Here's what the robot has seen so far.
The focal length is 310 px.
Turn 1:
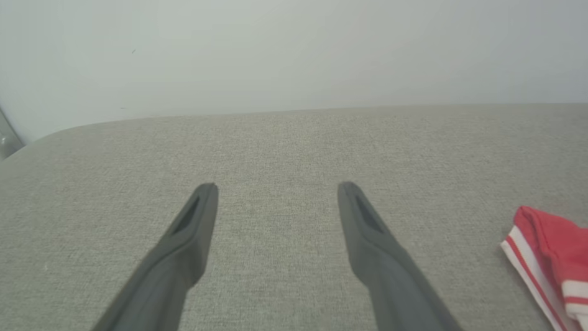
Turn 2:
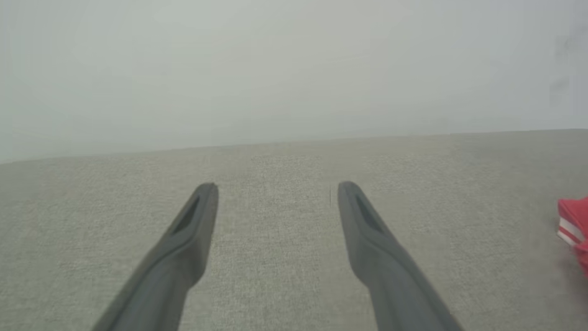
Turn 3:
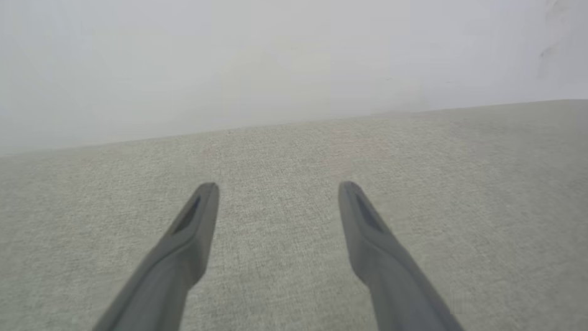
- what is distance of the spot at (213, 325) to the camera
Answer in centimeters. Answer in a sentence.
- The z-distance from the camera to the spot at (213, 325) is 13.6 centimeters.
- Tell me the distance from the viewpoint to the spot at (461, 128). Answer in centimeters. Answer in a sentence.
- The distance between the lens and the spot at (461, 128) is 32.8 centimeters.
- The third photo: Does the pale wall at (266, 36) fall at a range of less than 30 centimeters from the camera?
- nope
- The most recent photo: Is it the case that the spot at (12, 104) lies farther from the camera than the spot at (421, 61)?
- nope
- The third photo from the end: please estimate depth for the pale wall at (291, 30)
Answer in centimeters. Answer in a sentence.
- The camera is separated from the pale wall at (291, 30) by 53.0 centimeters.
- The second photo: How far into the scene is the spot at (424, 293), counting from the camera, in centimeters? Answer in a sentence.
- Relative to the camera, the spot at (424, 293) sits at a depth of 6.3 centimeters.
